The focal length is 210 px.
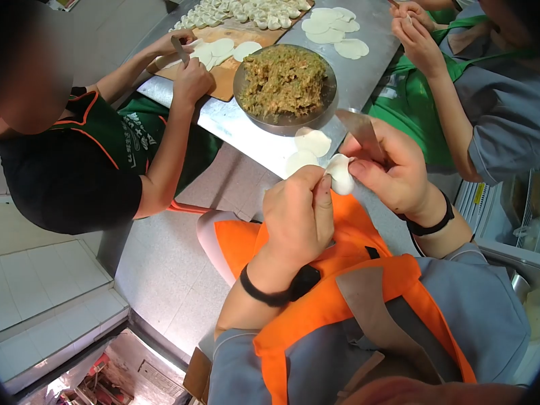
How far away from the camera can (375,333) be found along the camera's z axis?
5.81 inches

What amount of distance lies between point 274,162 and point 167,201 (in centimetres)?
25.6

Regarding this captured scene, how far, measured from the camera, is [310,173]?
0.533 ft

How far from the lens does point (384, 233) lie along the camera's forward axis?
101.2cm

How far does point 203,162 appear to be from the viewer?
2.202 ft

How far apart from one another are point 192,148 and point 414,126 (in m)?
0.630

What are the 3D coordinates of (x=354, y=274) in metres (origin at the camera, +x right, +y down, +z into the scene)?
(0.112, 0.094, 0.247)

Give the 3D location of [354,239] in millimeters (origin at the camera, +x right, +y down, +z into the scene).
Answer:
(190, 81, 433)

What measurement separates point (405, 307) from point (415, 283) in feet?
0.098

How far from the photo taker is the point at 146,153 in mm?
469

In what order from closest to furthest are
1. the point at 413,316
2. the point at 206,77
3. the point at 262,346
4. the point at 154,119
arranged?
1. the point at 413,316
2. the point at 262,346
3. the point at 206,77
4. the point at 154,119

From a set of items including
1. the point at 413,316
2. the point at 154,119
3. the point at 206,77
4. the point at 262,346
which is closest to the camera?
the point at 413,316

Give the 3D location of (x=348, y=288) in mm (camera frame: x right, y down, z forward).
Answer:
(98, 105, 227)

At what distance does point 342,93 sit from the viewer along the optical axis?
42.8 centimetres

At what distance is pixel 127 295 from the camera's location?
119.9 cm

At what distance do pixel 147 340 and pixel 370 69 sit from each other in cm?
203.1

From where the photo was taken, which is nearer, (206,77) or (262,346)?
(262,346)

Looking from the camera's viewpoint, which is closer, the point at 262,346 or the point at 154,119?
the point at 262,346

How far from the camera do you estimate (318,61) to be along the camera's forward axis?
319mm

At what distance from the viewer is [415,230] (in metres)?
0.256

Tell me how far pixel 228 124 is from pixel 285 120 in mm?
132

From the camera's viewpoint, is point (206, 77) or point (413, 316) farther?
point (206, 77)

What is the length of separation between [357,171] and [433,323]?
0.601 ft
